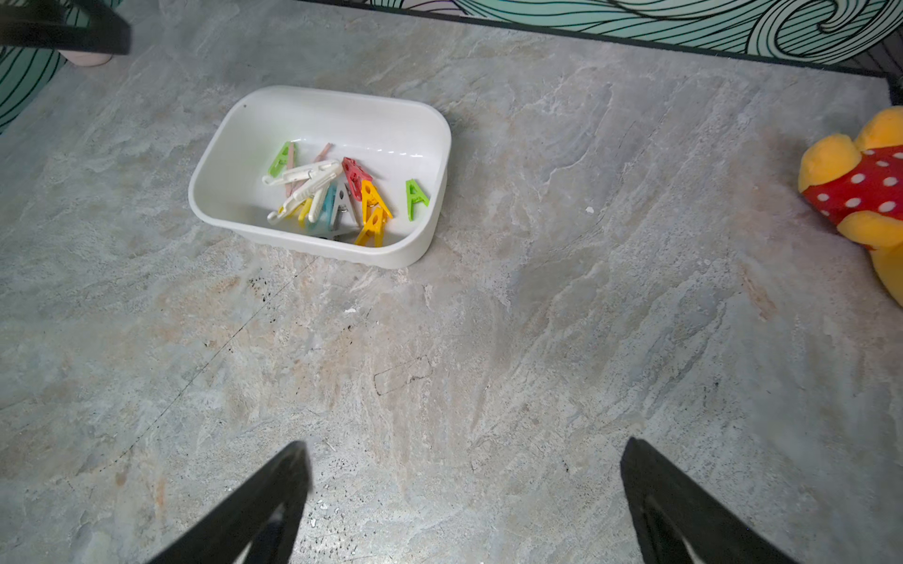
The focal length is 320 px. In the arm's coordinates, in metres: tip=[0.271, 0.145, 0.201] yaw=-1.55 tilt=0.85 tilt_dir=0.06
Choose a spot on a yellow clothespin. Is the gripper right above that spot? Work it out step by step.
Yellow clothespin: at (371, 198)
Where the gripper would land: (472, 432)
Error right in the image: about -0.110 m
Error up in the image: about 0.223 m
Image right, in the arm's axes = (cos(yaw), sin(yaw)) = (cos(-1.55), sin(-1.55)) = (0.021, -1.000)
Image up, in the arm's axes = (-sin(yaw), cos(yaw)) = (1.000, 0.021)
Move = error right * image right + error up * image up = -0.110 * (0.021, -1.000) + 0.223 * (1.000, 0.021) = (0.221, 0.115) m
Goal = tip + move = (0.271, 0.145) + (0.221, 0.115) = (0.492, 0.260) m
Length of the move = sqrt(0.221^2 + 0.115^2) = 0.249 m
Lined up (within 0.02 m)? 0.249 >= 0.02, so no
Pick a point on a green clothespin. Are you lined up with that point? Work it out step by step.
Green clothespin: at (280, 159)
Where the gripper would land: (472, 432)
Error right in the image: about -0.230 m
Error up in the image: about 0.281 m
Image right, in the arm's axes = (cos(yaw), sin(yaw)) = (cos(-1.55), sin(-1.55)) = (0.021, -1.000)
Image up, in the arm's axes = (-sin(yaw), cos(yaw)) = (1.000, 0.021)
Move = error right * image right + error up * image up = -0.230 * (0.021, -1.000) + 0.281 * (1.000, 0.021) = (0.276, 0.236) m
Goal = tip + move = (0.271, 0.145) + (0.276, 0.236) = (0.547, 0.381) m
Length of the move = sqrt(0.276^2 + 0.236^2) = 0.363 m
Lined up (within 0.02 m)? 0.363 >= 0.02, so no
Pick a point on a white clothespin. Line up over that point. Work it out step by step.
White clothespin: at (324, 171)
Where the gripper would land: (472, 432)
Error right in the image: about -0.170 m
Error up in the image: about 0.259 m
Image right, in the arm's axes = (cos(yaw), sin(yaw)) = (cos(-1.55), sin(-1.55)) = (0.021, -1.000)
Image up, in the arm's axes = (-sin(yaw), cos(yaw)) = (1.000, 0.021)
Move = error right * image right + error up * image up = -0.170 * (0.021, -1.000) + 0.259 * (1.000, 0.021) = (0.255, 0.175) m
Goal = tip + move = (0.271, 0.145) + (0.255, 0.175) = (0.526, 0.320) m
Length of the move = sqrt(0.255^2 + 0.175^2) = 0.309 m
Lined up to begin with (within 0.02 m)? 0.309 >= 0.02, so no
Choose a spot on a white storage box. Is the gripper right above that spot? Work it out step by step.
White storage box: at (393, 134)
Where the gripper would land: (472, 432)
Error right in the image: about -0.090 m
Error up in the image: about 0.299 m
Image right, in the arm's axes = (cos(yaw), sin(yaw)) = (cos(-1.55), sin(-1.55)) = (0.021, -1.000)
Image up, in the arm's axes = (-sin(yaw), cos(yaw)) = (1.000, 0.021)
Move = error right * image right + error up * image up = -0.090 * (0.021, -1.000) + 0.299 * (1.000, 0.021) = (0.297, 0.096) m
Goal = tip + move = (0.271, 0.145) + (0.297, 0.096) = (0.568, 0.241) m
Length of the move = sqrt(0.297^2 + 0.096^2) = 0.312 m
Lined up (within 0.02 m)? 0.312 >= 0.02, so no
